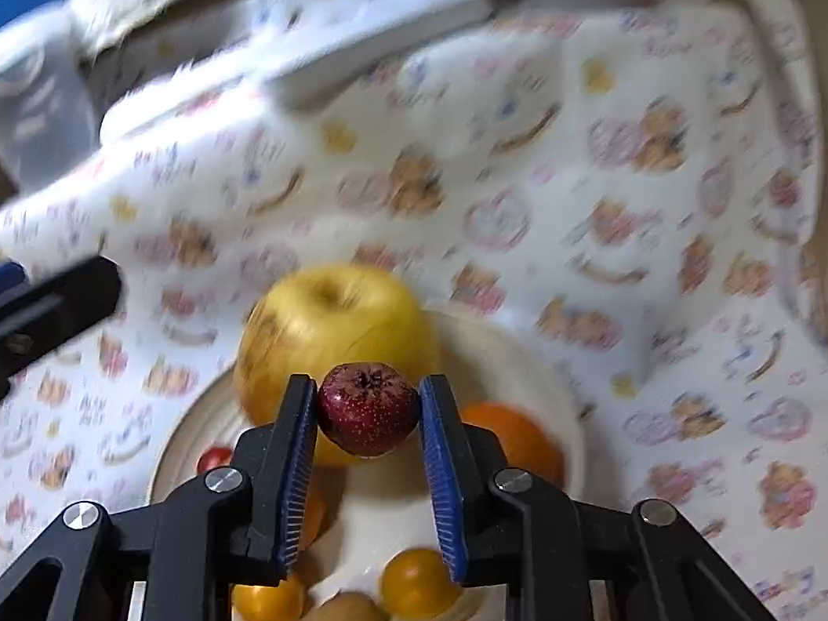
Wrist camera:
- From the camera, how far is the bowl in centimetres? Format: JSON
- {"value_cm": 17.3}
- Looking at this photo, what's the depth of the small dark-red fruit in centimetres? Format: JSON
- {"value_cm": 11.1}
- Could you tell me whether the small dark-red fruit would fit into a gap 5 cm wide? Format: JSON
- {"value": true}
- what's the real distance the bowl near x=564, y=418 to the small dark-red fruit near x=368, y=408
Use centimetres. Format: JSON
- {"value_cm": 10.3}
